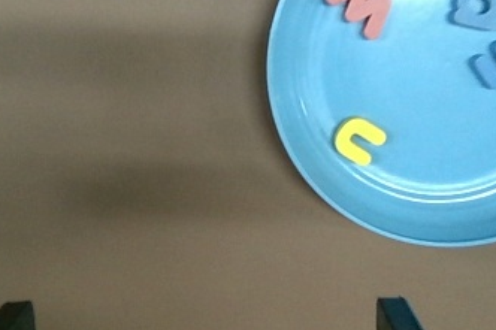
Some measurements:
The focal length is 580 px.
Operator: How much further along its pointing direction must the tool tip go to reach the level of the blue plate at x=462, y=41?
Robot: Something like 15.6 centimetres.
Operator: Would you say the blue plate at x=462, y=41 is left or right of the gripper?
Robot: The answer is right.
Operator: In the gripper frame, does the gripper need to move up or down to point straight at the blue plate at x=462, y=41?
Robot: Move up.
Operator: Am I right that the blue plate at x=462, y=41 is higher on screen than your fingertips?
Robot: Yes.
